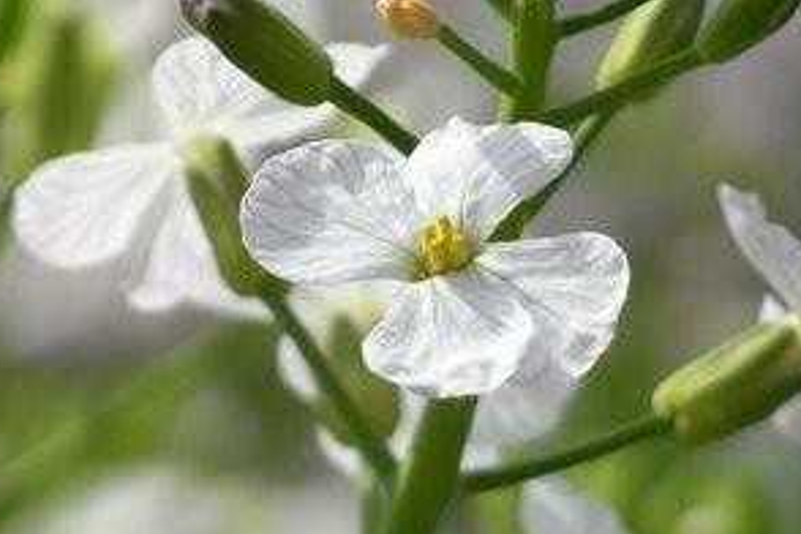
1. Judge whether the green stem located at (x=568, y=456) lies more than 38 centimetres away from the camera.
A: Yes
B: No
B
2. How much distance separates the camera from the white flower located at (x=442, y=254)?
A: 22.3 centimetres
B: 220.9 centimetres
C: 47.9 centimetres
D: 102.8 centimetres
A
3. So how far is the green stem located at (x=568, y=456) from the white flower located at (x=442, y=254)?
1.5 centimetres
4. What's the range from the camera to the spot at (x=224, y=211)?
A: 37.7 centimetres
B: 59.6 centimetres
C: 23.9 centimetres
C
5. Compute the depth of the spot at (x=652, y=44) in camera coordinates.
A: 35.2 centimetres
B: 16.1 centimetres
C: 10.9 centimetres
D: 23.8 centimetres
D
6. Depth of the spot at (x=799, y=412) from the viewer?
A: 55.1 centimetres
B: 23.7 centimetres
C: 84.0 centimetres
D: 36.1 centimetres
B
